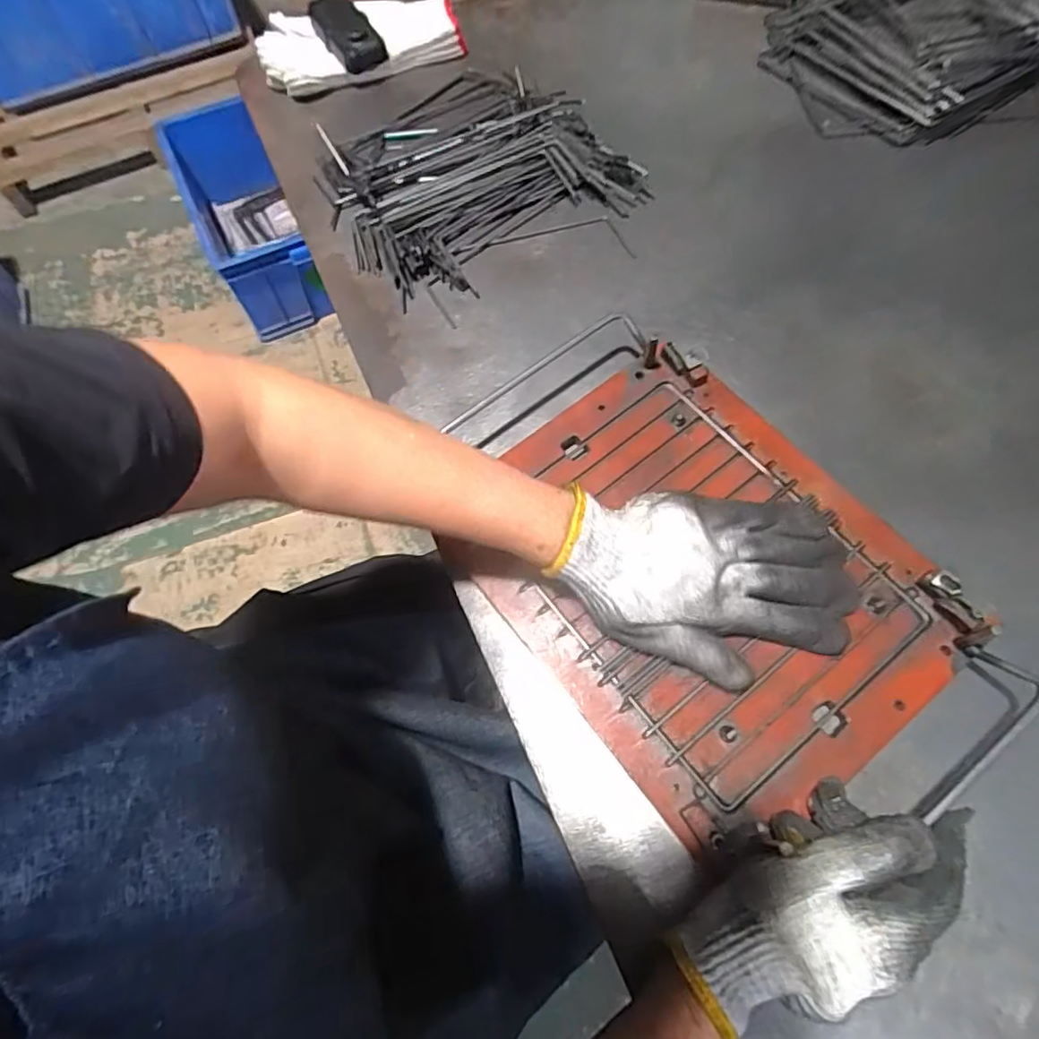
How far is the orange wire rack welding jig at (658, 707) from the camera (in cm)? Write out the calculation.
Endpoints: (534, 429), (860, 773)
True span ≈ 31.7 cm
Span in pixels = √((860 − 534)² + (773 − 429)²) = 474 px
Focal length ≈ 600 px
Distance = focal length × true span / span in pixels = 600 × 31.7 / 474 = 40.1 cm
